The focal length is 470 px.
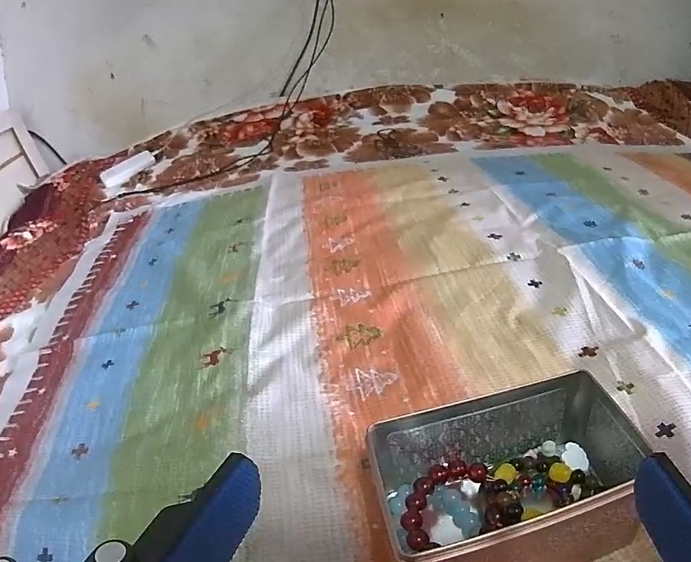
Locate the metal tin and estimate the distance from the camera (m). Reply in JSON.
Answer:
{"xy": [515, 551], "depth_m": 0.177}

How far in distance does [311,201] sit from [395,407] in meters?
0.468

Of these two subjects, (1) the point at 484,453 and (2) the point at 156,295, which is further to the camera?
(2) the point at 156,295

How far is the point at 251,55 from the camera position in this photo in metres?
1.076

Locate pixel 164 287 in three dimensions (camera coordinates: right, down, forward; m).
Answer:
(-0.237, 0.003, 0.575)

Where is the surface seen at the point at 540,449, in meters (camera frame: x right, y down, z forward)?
(0.125, 0.110, 0.269)

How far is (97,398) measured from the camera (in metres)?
0.405

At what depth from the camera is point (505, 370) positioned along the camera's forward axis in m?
0.363

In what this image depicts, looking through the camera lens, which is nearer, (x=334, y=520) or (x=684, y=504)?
(x=684, y=504)

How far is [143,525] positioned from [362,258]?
388 millimetres

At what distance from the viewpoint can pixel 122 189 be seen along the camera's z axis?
970 millimetres

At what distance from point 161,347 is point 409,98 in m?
0.878

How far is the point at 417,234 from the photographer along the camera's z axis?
59.7 cm

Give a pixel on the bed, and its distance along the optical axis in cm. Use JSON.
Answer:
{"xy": [515, 111], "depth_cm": 101.7}

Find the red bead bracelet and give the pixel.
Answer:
(431, 497)

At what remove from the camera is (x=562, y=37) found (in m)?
1.063

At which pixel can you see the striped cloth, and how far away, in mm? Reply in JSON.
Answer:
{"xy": [174, 316], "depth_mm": 510}

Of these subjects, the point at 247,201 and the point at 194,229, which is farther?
the point at 247,201

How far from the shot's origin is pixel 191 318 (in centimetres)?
49.8

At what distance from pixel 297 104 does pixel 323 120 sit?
0.337 feet

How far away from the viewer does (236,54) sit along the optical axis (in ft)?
3.520
